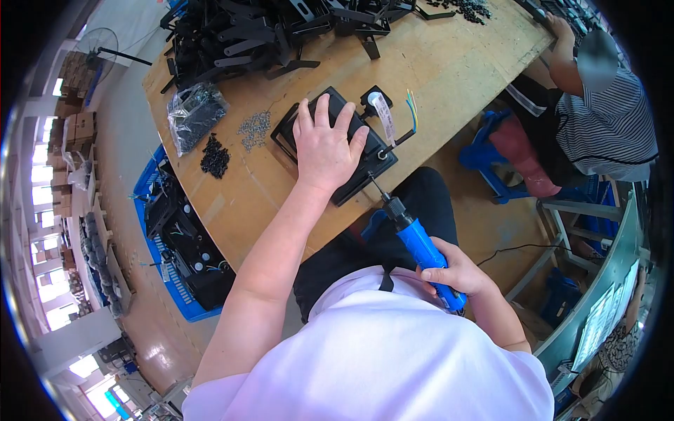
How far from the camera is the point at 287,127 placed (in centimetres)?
35.9

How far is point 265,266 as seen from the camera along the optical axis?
10.98 inches

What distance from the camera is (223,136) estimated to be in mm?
410

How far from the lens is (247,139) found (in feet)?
1.302

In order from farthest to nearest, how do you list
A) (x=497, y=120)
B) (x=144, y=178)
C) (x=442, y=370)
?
(x=497, y=120), (x=144, y=178), (x=442, y=370)

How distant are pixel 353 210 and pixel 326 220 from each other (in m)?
0.050

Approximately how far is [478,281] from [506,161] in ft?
2.066

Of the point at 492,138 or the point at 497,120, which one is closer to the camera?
the point at 492,138

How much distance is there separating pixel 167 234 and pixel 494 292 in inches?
33.86

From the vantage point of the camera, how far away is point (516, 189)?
828mm

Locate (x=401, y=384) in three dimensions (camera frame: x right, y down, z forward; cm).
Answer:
(6.4, 16.4, 15.3)

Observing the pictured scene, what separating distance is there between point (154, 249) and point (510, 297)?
1713 millimetres

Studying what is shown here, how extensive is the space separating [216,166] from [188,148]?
10.6 centimetres

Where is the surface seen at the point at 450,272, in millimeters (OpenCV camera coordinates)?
(171, 86, 280)

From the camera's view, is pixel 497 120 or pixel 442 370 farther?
pixel 497 120

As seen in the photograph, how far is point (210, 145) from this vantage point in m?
0.415

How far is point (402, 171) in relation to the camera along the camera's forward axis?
1.147 feet

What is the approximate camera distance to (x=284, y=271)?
0.972ft

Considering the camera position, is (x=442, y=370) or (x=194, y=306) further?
(x=194, y=306)

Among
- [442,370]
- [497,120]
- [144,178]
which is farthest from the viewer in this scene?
[497,120]

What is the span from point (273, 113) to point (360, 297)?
0.371 m

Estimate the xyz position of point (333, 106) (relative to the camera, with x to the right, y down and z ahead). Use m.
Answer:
(-0.003, -0.181, 0.332)

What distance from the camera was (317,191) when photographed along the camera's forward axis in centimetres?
30.6
